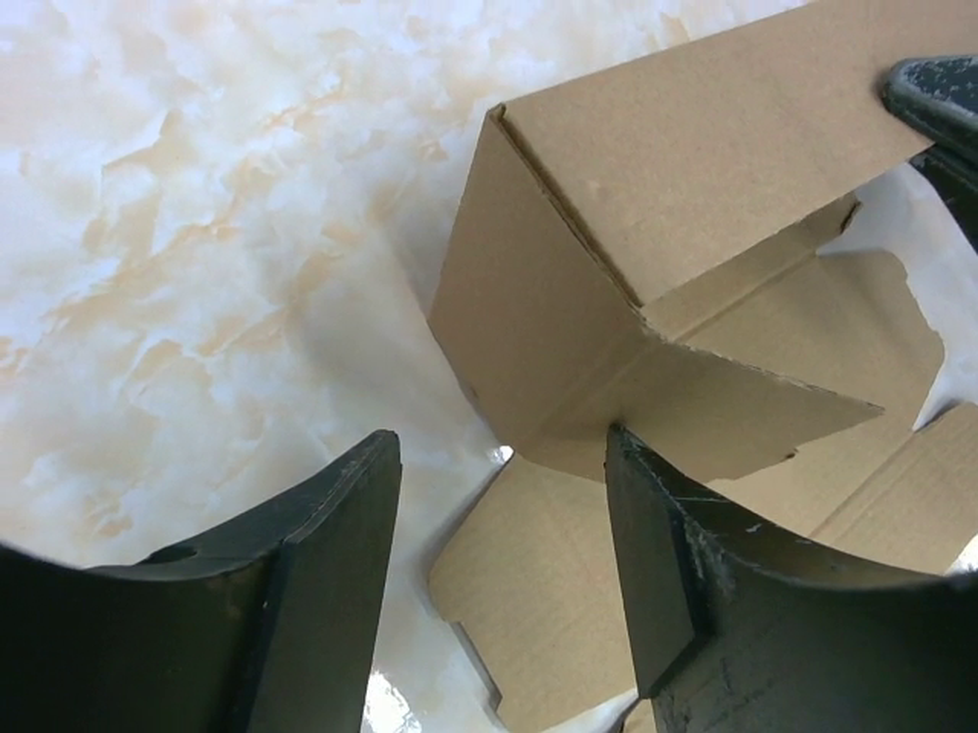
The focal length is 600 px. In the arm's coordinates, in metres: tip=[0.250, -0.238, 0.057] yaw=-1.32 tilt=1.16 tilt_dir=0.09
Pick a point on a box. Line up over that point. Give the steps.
Box: at (636, 281)
Spot straight below the gripper: (453, 461)
Gap right in the image ≈ 0.006 m
Gap up in the image ≈ 0.024 m
Image right, in the arm's axes = (cos(yaw), sin(yaw)) = (cos(-1.32), sin(-1.32)) = (0.248, -0.969)
Image up, in the arm's axes = (-sin(yaw), cos(yaw)) = (0.969, 0.248)
Move = gap right × image right + gap up × image up = 0.006 × (0.248, -0.969) + 0.024 × (0.969, 0.248) = (0.025, 0.000) m
Target = tip + move = (0.250, -0.238) + (0.025, 0.000) = (0.275, -0.238) m
Distance to move = √(0.025² + 0.000²) = 0.025 m
Already lined up (within 0.02 m)? 0.025 ≥ 0.02, so no
